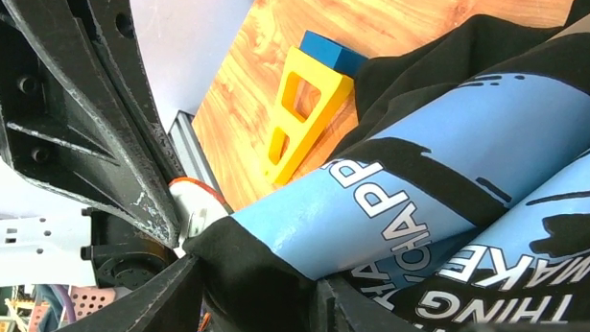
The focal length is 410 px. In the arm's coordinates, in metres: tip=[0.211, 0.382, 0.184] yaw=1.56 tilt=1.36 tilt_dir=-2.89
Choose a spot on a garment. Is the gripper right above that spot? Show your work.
Garment: at (490, 110)
Spot straight below the gripper: (476, 304)
Gap right in the picture ≈ 0.082 m
Gap up in the picture ≈ 0.030 m
Picture right, in the arm's axes = (cos(yaw), sin(yaw)) = (cos(1.56), sin(1.56)) = (0.011, 1.000)
Picture up, in the arm's axes = (-sin(yaw), cos(yaw)) = (-1.000, 0.011)
Move = gap right × picture right + gap up × picture up = 0.082 × (0.011, 1.000) + 0.030 × (-1.000, 0.011) = (-0.029, 0.082) m
Goal = tip + move = (0.211, 0.382) + (-0.029, 0.082) = (0.182, 0.464) m
Distance to move = √((-0.029)² + 0.082²) = 0.087 m
Lined up (within 0.02 m)? 0.087 ≥ 0.02, so no
